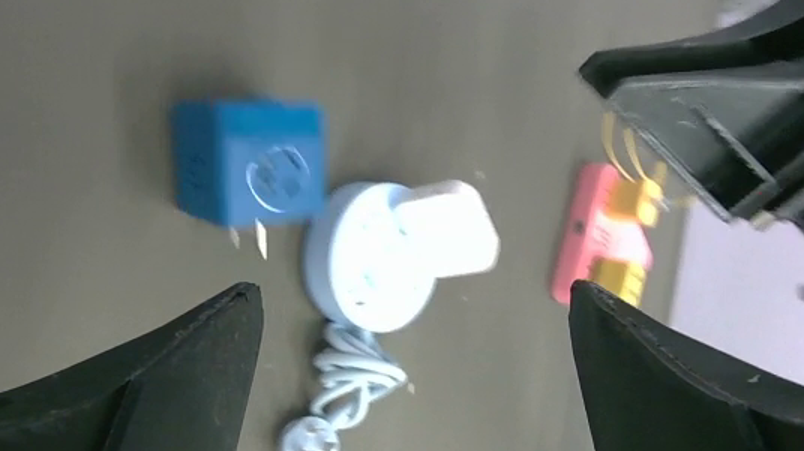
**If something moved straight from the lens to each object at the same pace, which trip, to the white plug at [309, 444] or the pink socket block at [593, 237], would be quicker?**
the white plug

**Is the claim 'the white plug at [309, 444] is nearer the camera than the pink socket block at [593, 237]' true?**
yes

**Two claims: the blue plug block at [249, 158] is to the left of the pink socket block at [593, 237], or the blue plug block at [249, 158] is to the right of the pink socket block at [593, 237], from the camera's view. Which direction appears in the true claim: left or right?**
left

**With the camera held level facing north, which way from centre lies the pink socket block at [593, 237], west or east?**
east

